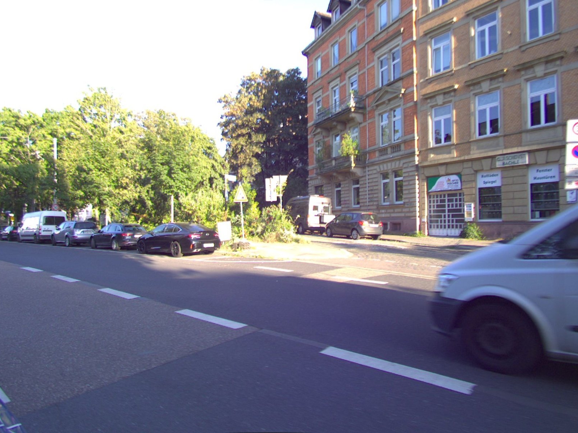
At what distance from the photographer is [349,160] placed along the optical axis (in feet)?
84.0

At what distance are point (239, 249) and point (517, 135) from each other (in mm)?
13972

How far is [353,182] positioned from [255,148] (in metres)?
12.2

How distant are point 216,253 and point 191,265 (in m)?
3.73

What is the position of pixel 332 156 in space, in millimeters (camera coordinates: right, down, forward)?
(3327, -4419, 27636)

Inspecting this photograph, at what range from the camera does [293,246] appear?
16044 mm

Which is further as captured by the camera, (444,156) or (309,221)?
(309,221)

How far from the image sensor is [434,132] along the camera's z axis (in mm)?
20894

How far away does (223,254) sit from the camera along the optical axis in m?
13.8

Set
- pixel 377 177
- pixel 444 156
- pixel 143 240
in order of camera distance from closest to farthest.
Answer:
pixel 143 240
pixel 444 156
pixel 377 177

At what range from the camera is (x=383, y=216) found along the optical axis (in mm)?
23861

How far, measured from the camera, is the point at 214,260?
39.0 feet

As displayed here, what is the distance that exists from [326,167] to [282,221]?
30.7 feet

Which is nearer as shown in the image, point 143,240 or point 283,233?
point 143,240

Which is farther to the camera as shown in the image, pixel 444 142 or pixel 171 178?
pixel 444 142

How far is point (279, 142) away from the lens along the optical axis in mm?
36106

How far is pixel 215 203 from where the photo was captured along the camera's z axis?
2401cm

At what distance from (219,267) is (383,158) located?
54.7ft

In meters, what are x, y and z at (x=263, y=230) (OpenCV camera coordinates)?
(-1.44, 0.77, 20.02)

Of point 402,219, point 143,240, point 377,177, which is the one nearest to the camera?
point 143,240

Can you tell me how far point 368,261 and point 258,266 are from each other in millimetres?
3526

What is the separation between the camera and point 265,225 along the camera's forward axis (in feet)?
66.9

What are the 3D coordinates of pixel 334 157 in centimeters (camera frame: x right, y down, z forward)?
(345, -433, 2759)
